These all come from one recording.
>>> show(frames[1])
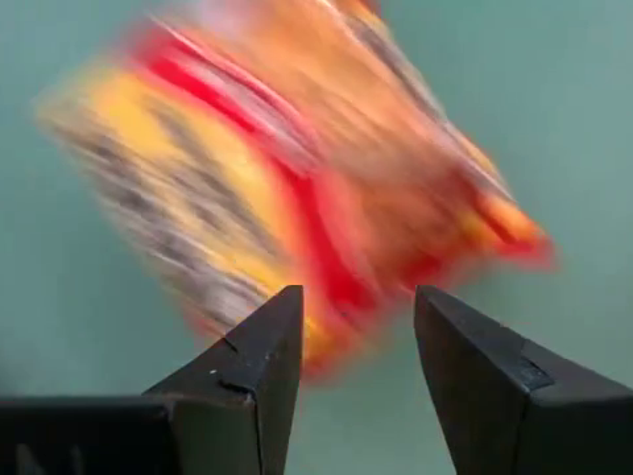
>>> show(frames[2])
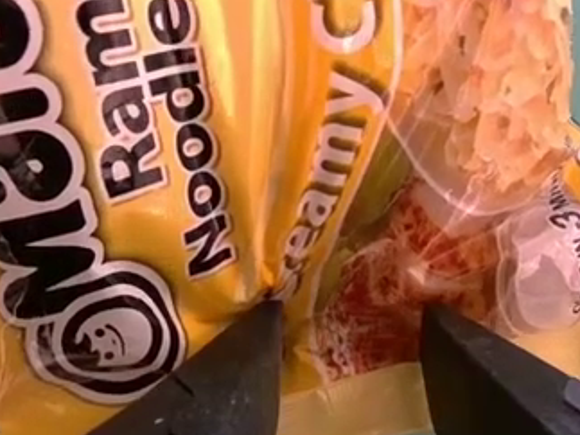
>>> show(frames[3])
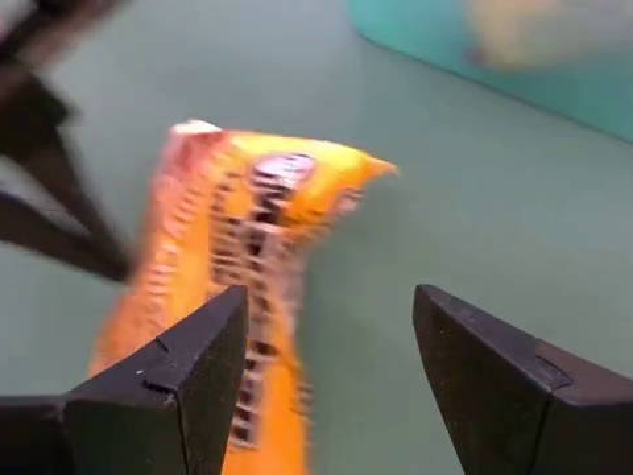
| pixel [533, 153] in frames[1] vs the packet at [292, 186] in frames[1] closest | the packet at [292, 186] in frames[1] |
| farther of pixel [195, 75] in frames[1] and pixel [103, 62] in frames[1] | pixel [103, 62] in frames[1] |
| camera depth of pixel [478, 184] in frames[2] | 3.6 in |
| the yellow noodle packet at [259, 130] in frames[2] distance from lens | 3.3 in |
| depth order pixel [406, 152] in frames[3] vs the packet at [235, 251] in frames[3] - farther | pixel [406, 152] in frames[3] |
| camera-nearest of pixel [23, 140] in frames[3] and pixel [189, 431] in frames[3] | pixel [189, 431] in frames[3] |
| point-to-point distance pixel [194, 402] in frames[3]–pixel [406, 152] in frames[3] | 6.0 in |
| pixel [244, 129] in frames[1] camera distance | 5.9 in |
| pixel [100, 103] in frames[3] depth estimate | 10.5 in |
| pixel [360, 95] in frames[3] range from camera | 8.2 in |
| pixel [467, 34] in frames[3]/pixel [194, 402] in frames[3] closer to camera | pixel [194, 402] in frames[3] |
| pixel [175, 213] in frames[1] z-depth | 6.1 in |
